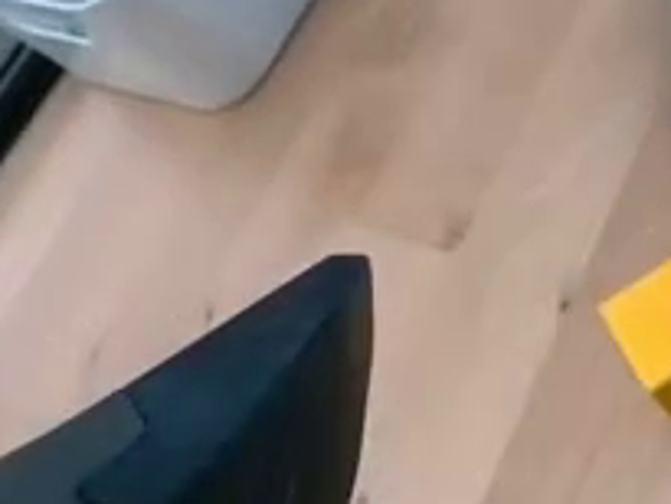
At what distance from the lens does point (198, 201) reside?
1.426 ft

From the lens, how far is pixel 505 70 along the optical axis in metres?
0.381

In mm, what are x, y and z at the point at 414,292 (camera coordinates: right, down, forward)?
(27, 13, 357)

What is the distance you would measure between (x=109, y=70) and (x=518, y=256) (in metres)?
0.203

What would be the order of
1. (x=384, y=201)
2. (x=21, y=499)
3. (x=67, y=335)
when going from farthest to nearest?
(x=67, y=335) > (x=384, y=201) > (x=21, y=499)

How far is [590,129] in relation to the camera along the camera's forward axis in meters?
0.348

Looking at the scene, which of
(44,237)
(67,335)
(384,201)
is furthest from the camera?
(44,237)

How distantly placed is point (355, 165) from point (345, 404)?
0.992ft

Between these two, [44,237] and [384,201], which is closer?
[384,201]

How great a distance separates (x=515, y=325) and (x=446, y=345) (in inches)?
0.94

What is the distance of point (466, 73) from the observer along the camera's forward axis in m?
0.390

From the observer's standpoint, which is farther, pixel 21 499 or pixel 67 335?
pixel 67 335

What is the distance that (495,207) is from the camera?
0.356m

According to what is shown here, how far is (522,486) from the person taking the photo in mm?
307

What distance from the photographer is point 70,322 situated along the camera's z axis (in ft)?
1.445

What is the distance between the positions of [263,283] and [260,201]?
0.036 meters

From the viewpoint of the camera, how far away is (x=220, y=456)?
0.072 metres

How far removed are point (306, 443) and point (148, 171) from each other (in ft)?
1.249

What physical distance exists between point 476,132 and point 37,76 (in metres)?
0.242

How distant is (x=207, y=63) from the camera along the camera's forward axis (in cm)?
42.8

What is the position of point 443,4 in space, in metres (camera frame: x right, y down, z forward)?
(0.043, -0.098, 0.414)

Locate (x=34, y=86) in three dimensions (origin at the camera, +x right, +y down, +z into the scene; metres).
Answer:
(-0.139, -0.079, 0.522)
